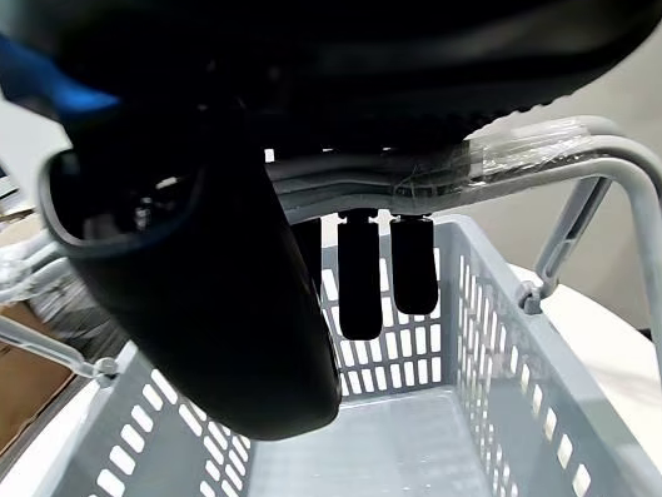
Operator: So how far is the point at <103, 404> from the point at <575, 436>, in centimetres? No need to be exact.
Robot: 24 cm
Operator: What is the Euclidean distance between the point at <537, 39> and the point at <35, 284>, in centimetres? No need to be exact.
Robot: 11 cm
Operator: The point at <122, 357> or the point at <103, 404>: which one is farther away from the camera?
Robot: the point at <122, 357>
